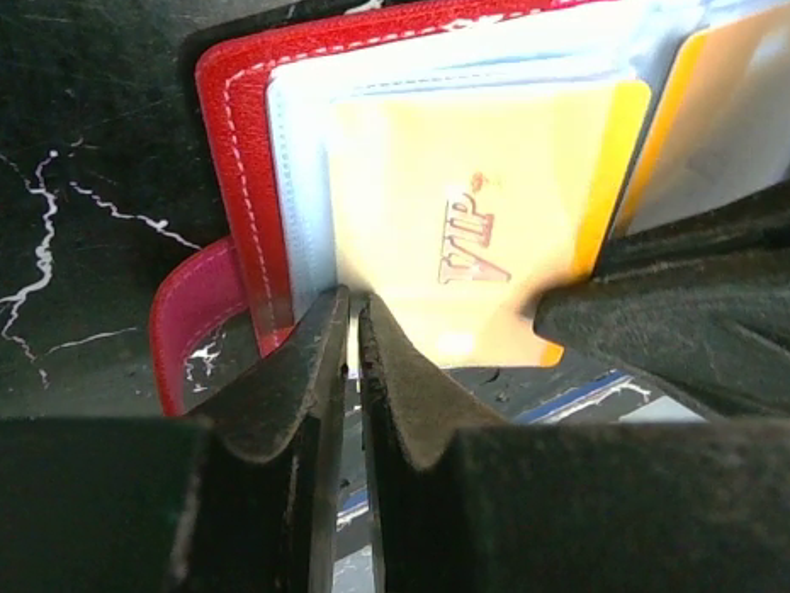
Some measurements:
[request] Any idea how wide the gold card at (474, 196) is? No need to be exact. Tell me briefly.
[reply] Best guess: 6 centimetres.
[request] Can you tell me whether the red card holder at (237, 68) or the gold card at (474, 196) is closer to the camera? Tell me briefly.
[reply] Closer: the red card holder
